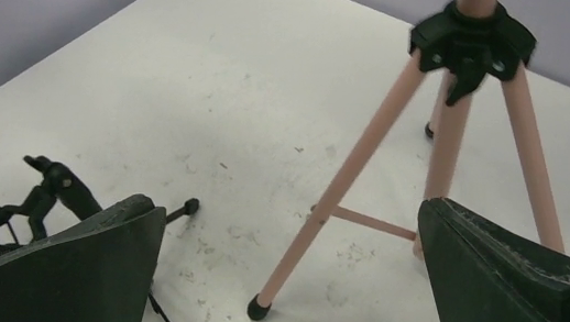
What distance is the spot at (308, 93) from the camera at?
A) 24.9 inches
B) 142.5 inches
C) 79.6 inches
D) 44.5 inches
A
i need the depth for the spot at (255, 189)
A) 33.9 inches
B) 53.1 inches
C) 21.6 inches
C
Tell me how far into the scene the spot at (282, 170) sits, measured from the camera.
A) 72.0 inches
B) 39.9 inches
C) 22.1 inches
C
Tell me the distance from the camera to the spot at (231, 4).
A) 30.8 inches
B) 69.4 inches
C) 46.2 inches
A
9 inches — is the spot at (501, 240) closer than that to the camera?
A) No
B) Yes
B
What's the camera's distance to the spot at (398, 132)?
A) 22.6 inches
B) 14.8 inches
A
